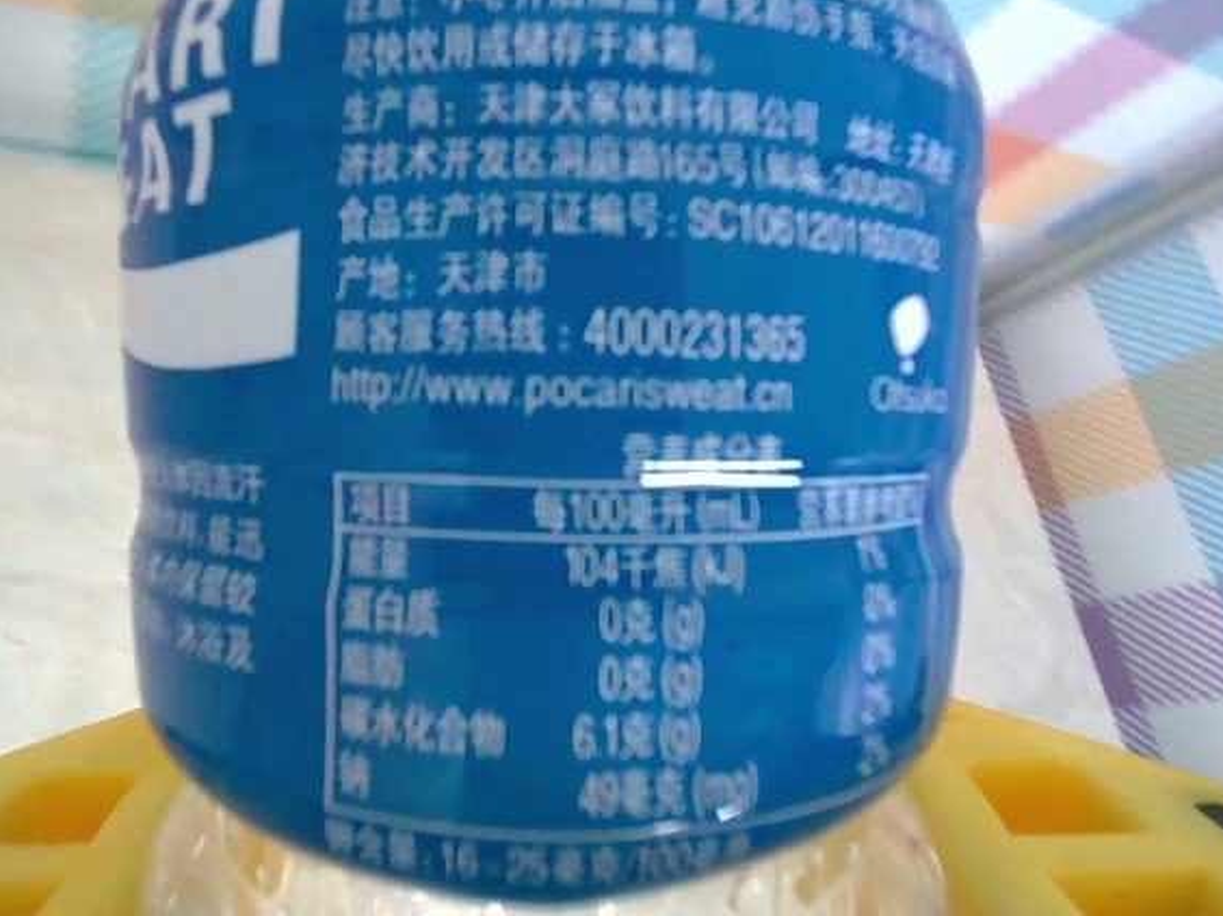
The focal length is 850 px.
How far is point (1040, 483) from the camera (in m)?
0.79
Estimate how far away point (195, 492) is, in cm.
6.7
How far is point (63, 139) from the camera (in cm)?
43.0
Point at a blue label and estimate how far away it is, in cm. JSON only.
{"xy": [553, 243], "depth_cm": 5.7}
